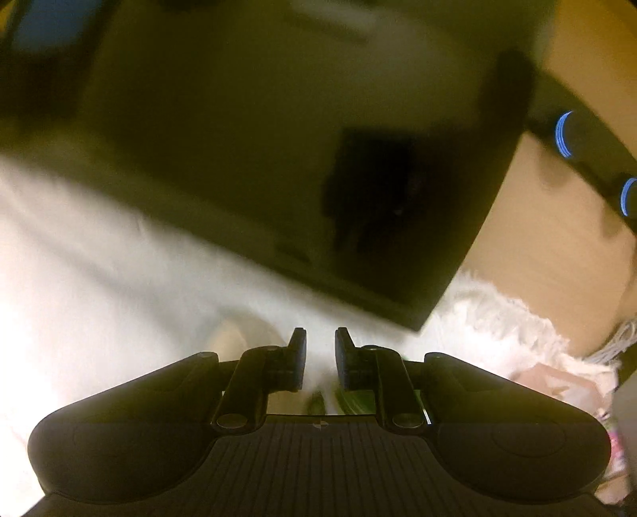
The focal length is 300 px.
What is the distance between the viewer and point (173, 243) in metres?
0.28

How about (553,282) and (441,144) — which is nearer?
(441,144)

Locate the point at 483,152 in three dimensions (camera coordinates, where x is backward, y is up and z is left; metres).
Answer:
(-0.186, 0.084, -0.125)

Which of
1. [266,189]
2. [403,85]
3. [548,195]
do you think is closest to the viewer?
[403,85]

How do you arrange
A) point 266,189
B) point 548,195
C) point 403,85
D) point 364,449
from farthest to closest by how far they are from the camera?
point 548,195 > point 266,189 > point 403,85 > point 364,449

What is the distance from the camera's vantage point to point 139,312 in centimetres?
21.8

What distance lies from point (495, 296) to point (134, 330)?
376 millimetres

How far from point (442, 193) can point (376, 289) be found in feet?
0.32

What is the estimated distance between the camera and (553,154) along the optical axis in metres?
0.27

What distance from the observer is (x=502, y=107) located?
16.8cm

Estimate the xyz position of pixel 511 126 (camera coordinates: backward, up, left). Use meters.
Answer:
(-0.173, 0.106, -0.149)

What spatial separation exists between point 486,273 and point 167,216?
395 millimetres

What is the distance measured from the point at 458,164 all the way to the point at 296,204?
130 millimetres

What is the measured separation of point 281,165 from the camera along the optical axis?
0.715ft

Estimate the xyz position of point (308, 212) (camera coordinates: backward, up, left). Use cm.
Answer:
(-23.1, 4.1, 0.6)

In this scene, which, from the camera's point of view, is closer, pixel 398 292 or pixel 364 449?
pixel 364 449

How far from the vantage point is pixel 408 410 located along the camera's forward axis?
0.06 metres

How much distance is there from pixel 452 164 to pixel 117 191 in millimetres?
317

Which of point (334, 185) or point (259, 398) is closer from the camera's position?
point (259, 398)

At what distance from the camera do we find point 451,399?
0.06 meters

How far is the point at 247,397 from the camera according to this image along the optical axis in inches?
2.75

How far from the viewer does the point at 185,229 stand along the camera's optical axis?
0.854 feet

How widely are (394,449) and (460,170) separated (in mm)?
203
